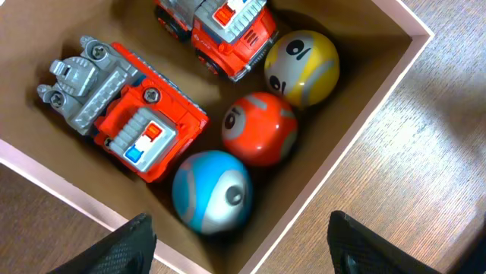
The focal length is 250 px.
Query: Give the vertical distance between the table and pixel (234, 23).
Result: 7.0 cm
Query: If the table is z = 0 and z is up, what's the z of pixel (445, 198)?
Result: 0.0 cm
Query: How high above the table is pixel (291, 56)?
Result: 5.1 cm
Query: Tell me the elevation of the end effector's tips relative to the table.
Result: 14.0 cm
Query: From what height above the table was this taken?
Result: 23.1 cm
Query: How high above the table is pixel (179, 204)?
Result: 5.4 cm
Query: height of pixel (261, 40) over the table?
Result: 4.5 cm
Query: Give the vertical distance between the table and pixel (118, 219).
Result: 9.5 cm
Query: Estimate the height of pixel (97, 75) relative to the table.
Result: 6.3 cm
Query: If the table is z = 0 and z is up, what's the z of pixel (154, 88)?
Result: 6.1 cm
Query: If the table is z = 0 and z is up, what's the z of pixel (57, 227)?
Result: 0.0 cm
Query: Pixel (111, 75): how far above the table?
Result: 7.2 cm
